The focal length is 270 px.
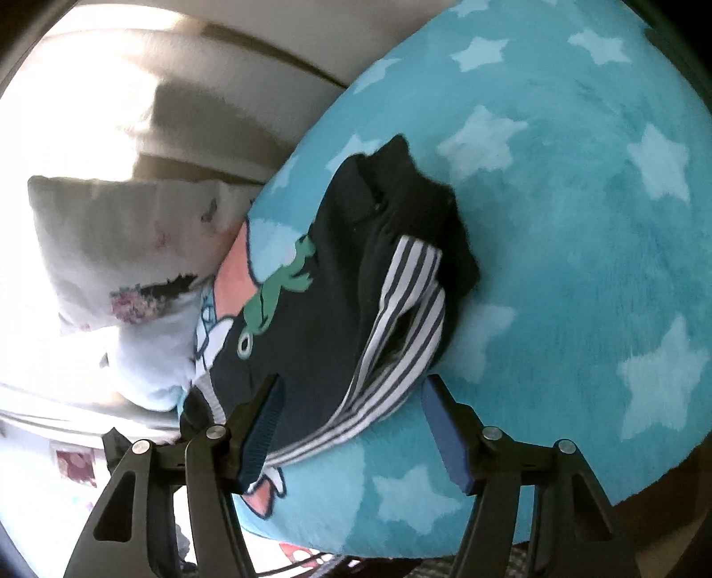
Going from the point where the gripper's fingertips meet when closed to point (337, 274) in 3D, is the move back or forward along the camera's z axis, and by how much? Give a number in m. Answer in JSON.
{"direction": "forward", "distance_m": 0.031}

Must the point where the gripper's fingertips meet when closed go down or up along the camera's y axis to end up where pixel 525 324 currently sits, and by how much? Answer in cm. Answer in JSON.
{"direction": "up", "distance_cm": 2.7}

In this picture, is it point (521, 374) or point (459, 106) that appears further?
point (459, 106)

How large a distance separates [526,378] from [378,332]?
0.235ft

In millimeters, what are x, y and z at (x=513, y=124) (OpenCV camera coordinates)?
(93, -105, 114)

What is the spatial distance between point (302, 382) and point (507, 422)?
0.139 m

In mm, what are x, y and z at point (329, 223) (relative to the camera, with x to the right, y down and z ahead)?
(-14, -48, 160)

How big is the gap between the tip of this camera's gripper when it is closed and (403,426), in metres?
0.045

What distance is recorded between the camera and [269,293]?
9.72 inches

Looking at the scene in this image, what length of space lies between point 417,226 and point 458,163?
0.073 meters

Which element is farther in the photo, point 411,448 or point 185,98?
point 185,98

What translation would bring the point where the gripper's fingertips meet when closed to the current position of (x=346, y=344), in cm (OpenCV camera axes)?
(-0.6, -1.2, 3.1)

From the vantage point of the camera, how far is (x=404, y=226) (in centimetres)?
10.4

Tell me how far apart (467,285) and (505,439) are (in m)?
0.069

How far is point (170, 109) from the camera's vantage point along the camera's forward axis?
187 millimetres

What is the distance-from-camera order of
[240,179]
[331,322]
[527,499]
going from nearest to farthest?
[527,499] → [331,322] → [240,179]

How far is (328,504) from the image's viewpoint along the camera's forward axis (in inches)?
6.81

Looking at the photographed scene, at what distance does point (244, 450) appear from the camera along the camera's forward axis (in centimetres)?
6.8

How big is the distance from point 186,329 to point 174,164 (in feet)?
0.969

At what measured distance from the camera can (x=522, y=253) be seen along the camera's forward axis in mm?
110

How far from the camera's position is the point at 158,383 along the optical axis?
0.443m

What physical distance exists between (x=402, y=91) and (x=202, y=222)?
0.876 feet

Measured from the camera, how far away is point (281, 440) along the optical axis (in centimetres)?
20.1

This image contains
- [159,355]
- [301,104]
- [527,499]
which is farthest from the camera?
[159,355]

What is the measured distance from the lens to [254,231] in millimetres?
304

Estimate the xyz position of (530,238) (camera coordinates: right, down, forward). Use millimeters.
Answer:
(84, -31, 108)

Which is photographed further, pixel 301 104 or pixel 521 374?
pixel 301 104
